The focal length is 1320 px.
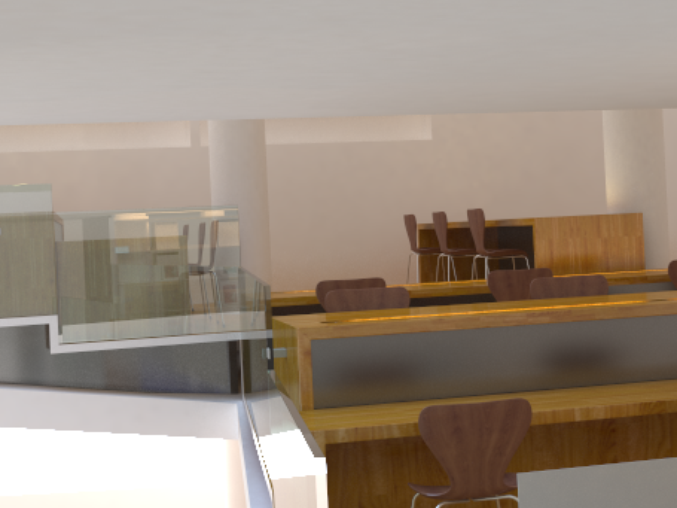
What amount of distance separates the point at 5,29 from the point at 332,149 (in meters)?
10.3

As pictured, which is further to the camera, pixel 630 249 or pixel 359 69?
pixel 630 249

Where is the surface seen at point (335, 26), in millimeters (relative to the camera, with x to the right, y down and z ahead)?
(-4, -301, 1742)

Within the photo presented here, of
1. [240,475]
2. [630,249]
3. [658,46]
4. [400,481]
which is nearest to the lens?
[658,46]

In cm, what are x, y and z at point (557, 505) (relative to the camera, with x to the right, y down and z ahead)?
(53, 61, 321)

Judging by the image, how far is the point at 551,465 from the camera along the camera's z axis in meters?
5.18

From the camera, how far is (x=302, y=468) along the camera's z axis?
134 inches

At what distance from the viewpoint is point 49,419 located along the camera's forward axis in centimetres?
784

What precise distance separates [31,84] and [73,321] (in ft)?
18.9

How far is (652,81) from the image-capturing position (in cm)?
261

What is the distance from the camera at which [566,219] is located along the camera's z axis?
8.55 metres

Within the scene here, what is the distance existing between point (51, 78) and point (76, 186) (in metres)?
9.55

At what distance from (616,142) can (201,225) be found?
3045 millimetres

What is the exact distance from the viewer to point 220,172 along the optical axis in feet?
32.6

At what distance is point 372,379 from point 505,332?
0.56 m

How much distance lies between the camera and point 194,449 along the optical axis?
1190cm

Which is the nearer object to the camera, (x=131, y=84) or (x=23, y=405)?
(x=131, y=84)

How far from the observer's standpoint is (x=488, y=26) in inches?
70.4

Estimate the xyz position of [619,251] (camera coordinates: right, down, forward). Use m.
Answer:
(1.86, -0.02, 8.62)

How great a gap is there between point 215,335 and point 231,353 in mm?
312

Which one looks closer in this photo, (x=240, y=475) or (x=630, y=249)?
(x=630, y=249)

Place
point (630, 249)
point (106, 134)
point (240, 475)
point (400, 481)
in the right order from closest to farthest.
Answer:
1. point (400, 481)
2. point (630, 249)
3. point (240, 475)
4. point (106, 134)

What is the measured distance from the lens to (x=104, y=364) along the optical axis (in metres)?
8.18
